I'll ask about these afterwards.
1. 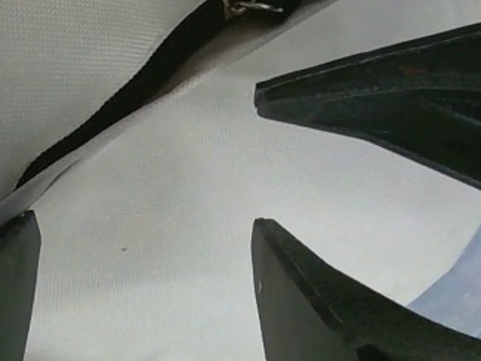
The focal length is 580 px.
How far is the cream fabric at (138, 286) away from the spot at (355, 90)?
4.4 inches
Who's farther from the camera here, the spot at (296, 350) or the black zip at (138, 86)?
The black zip at (138, 86)
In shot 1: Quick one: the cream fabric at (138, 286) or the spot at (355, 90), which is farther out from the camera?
The cream fabric at (138, 286)
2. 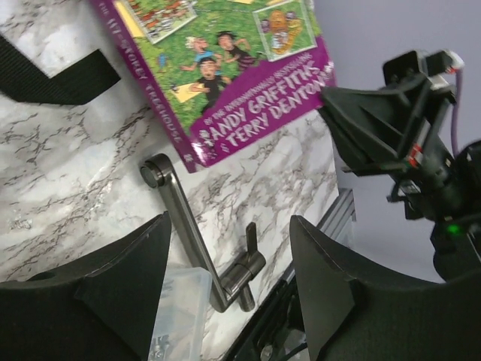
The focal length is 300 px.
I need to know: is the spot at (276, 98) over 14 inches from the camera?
No
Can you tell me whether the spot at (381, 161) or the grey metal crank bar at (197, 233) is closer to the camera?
The spot at (381, 161)
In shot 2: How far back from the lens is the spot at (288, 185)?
18.2 inches
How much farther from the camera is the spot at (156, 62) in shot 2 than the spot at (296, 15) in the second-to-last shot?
1.4 inches
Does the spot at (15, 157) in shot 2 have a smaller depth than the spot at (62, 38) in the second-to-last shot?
No
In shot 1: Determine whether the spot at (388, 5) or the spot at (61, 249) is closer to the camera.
The spot at (61, 249)
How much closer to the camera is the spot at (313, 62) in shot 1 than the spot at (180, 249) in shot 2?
3.9 inches
